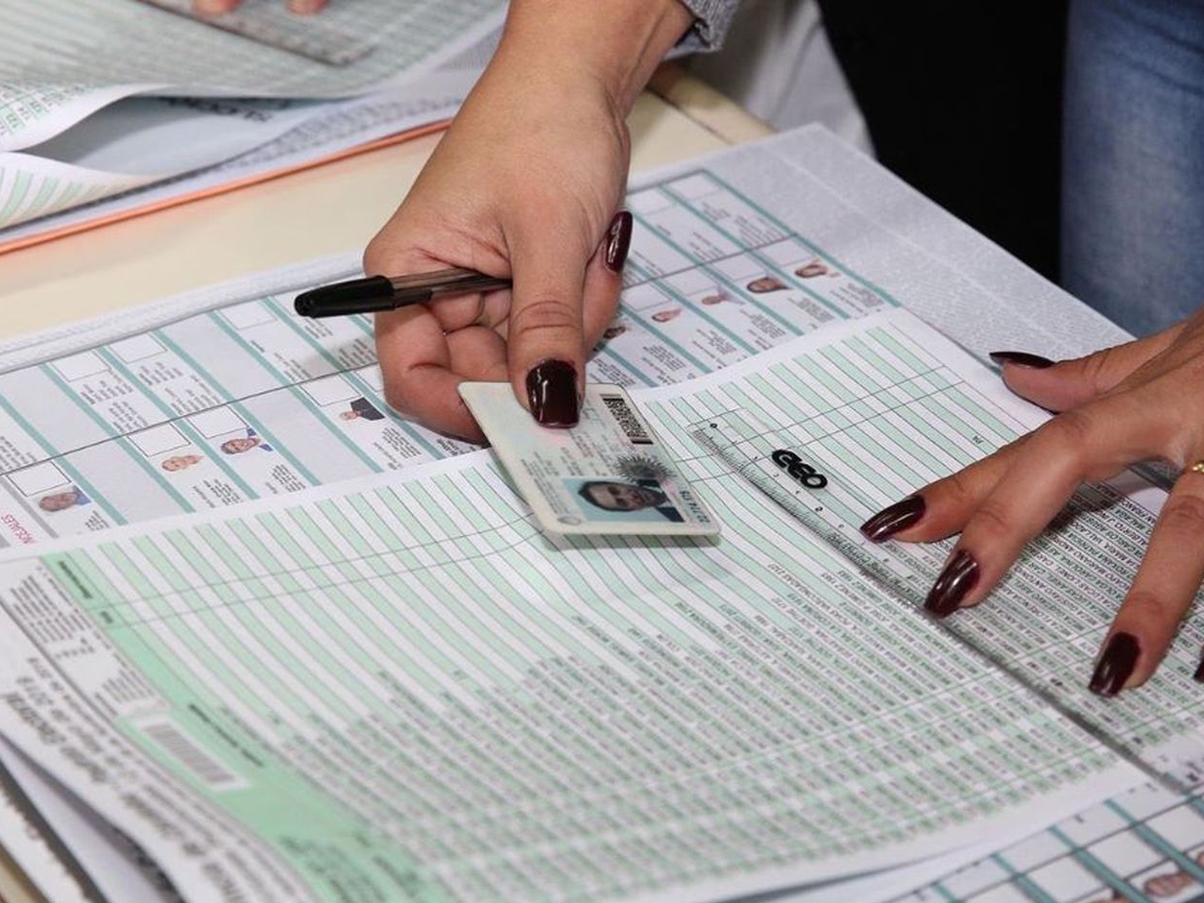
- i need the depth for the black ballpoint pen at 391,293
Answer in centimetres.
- 86.6 cm
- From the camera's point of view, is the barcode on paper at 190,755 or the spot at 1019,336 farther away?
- the spot at 1019,336
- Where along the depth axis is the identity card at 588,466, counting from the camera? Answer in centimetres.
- 81.7 cm
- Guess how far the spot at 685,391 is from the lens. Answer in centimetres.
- 88.4 cm
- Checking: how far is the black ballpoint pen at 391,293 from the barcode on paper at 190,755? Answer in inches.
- 8.1 in
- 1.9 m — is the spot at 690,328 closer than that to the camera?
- yes
